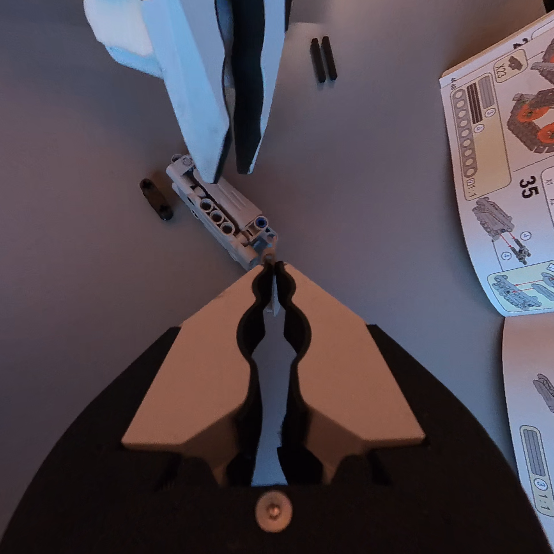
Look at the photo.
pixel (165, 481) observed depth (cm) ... 5.7
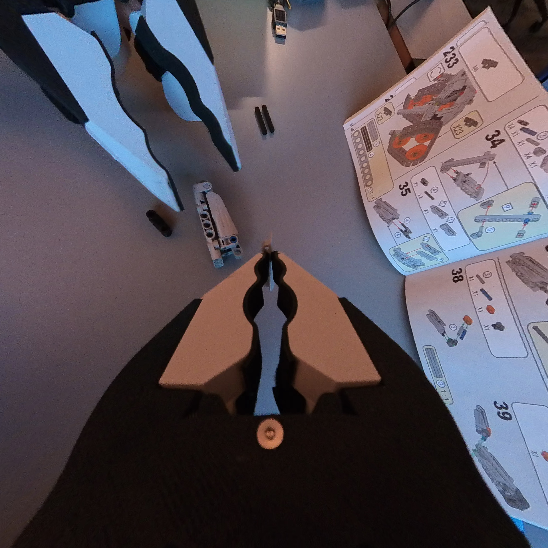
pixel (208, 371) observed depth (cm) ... 6.7
